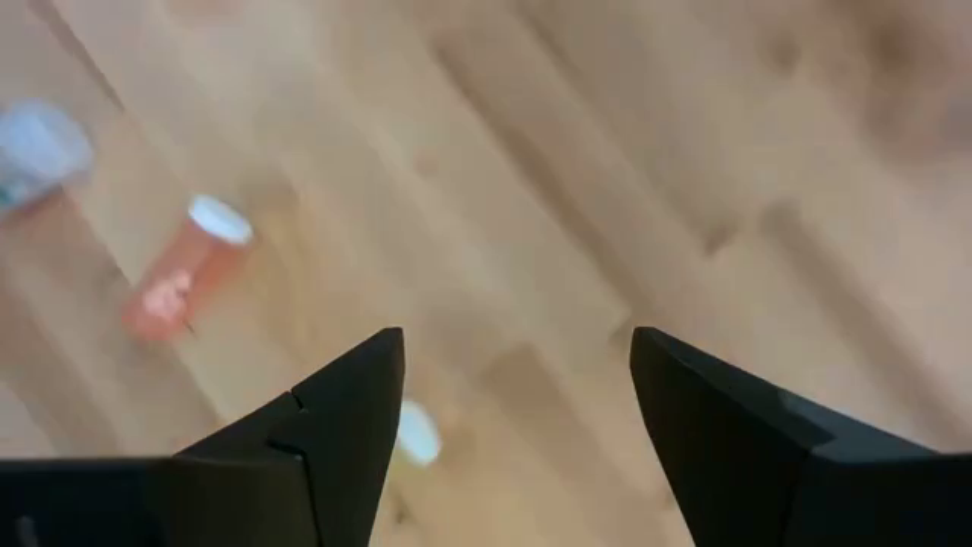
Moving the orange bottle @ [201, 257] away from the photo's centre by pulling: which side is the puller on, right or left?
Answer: Left
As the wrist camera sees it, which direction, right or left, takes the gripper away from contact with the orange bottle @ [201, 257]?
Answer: Right
